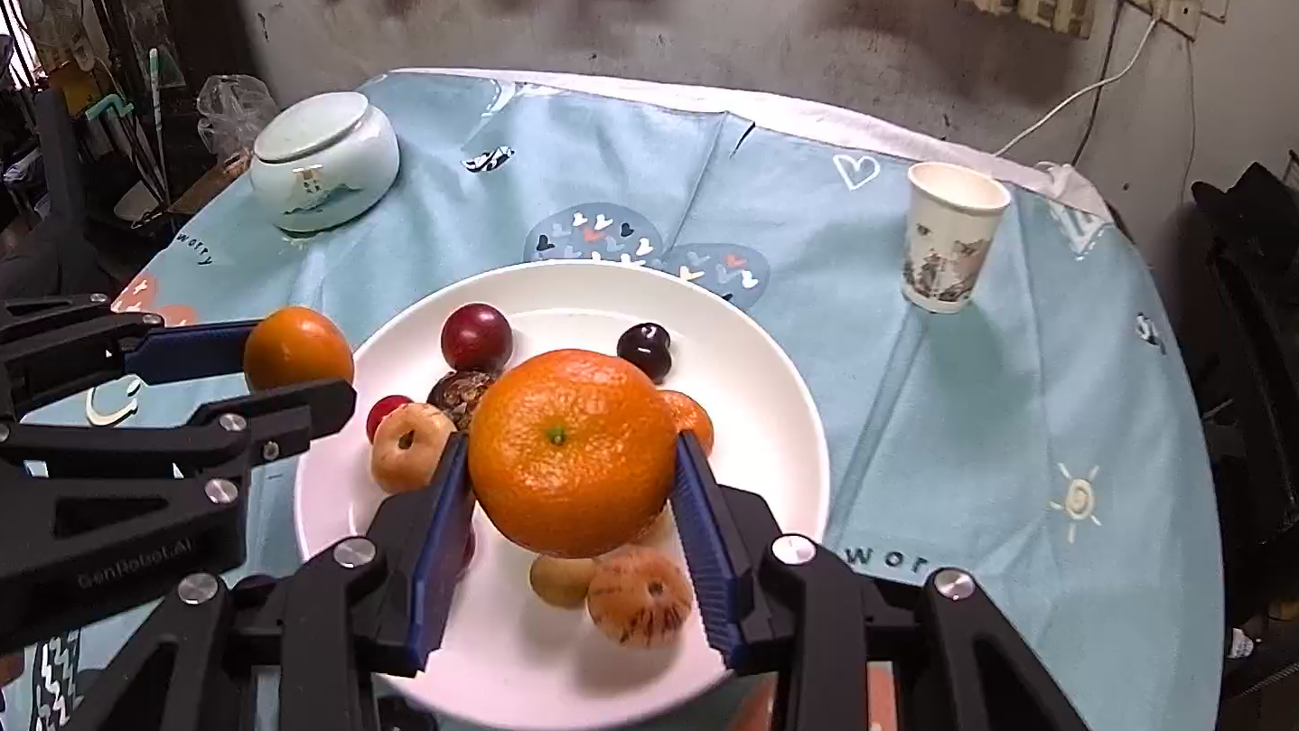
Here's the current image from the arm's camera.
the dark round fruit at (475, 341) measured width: 39mm.
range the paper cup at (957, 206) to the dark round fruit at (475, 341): 286mm.
